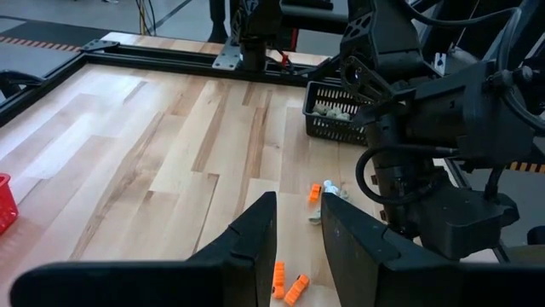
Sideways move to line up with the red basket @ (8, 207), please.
Left by 30.7 centimeters
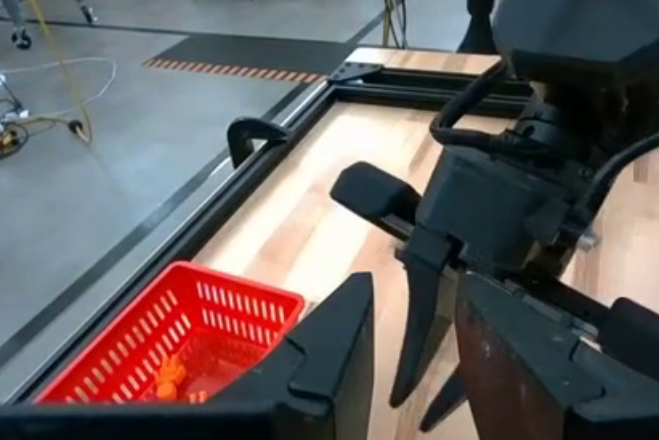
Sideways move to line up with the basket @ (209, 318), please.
Left by 13.0 centimeters
